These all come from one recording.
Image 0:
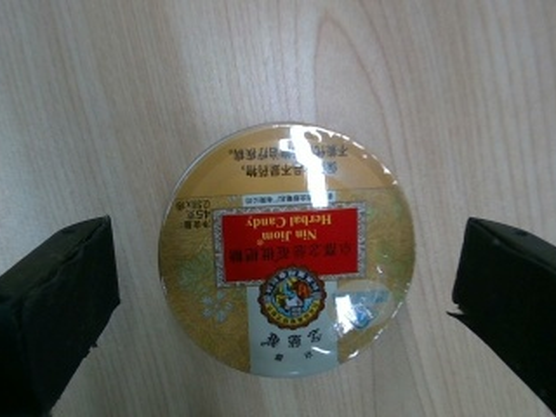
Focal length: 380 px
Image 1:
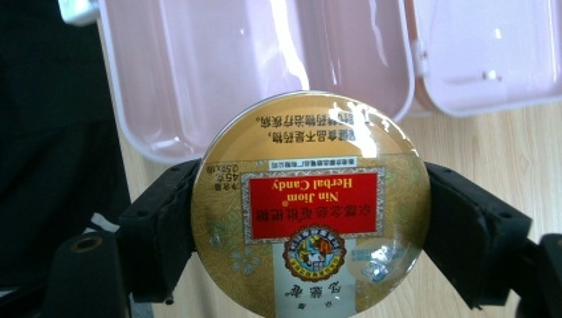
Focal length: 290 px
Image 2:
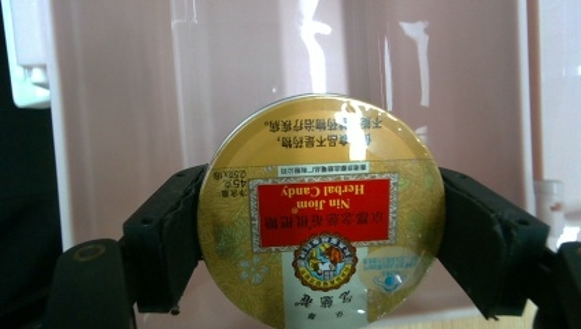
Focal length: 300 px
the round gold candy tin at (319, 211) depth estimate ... 2.8 inches
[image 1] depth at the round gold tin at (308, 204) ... 2.8 inches
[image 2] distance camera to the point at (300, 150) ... 2.7 inches
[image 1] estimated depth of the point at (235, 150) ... 2.7 inches
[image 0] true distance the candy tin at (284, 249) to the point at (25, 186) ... 3.2 inches
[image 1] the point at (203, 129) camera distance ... 10.3 inches
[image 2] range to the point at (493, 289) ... 2.6 inches
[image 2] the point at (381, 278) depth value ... 3.0 inches
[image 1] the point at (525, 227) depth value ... 2.4 inches
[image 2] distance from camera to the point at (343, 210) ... 2.8 inches
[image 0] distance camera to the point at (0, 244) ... 4.3 inches
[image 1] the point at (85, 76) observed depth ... 10.2 inches
